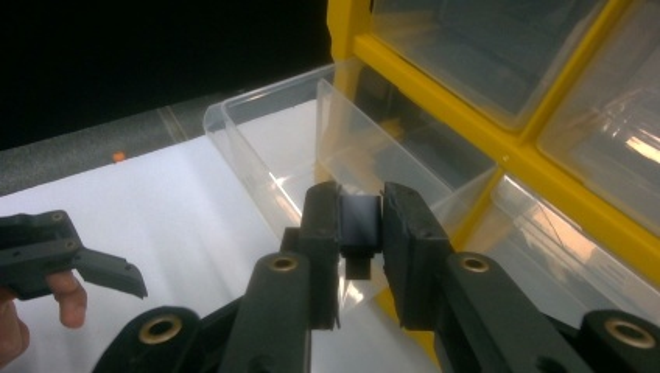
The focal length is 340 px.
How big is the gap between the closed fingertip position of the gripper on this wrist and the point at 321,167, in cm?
14.9

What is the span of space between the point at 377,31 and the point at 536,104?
0.11 metres

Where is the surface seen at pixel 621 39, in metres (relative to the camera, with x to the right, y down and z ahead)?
(0.100, -0.050, 0.115)

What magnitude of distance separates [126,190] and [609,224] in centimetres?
42.6

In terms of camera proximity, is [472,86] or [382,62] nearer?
[472,86]

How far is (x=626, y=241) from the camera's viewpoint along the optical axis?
0.423ft

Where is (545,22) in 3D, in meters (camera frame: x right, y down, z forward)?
(0.086, -0.065, 0.133)

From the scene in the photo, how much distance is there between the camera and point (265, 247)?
1.152 feet

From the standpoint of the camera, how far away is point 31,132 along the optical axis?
46.48 inches

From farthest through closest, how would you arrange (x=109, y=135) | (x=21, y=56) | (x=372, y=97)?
(x=109, y=135) → (x=21, y=56) → (x=372, y=97)

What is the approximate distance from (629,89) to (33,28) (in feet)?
4.48

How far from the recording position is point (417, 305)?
7.8cm

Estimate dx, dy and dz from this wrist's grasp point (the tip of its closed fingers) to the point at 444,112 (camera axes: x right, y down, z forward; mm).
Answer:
(52, -46, 67)

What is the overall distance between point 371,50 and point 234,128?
0.10 m

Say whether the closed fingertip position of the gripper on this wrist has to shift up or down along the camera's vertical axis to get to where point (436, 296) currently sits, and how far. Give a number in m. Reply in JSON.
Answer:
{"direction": "down", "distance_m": 0.018}

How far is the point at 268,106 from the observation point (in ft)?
0.68

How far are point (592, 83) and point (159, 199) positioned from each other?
1.280 ft

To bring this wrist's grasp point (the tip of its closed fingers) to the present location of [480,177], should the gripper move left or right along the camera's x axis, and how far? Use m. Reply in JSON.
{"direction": "right", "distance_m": 0.063}

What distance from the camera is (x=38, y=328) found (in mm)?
284

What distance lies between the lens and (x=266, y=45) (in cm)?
140.5

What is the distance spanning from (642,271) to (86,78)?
57.08 inches

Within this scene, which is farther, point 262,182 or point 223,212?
point 223,212

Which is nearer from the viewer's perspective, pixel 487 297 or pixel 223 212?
pixel 487 297

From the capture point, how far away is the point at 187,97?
54.72 inches

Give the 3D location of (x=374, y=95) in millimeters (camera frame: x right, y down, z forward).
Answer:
(33, -67, 250)

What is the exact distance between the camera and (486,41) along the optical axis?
0.16m

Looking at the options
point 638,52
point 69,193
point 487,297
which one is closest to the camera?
point 487,297
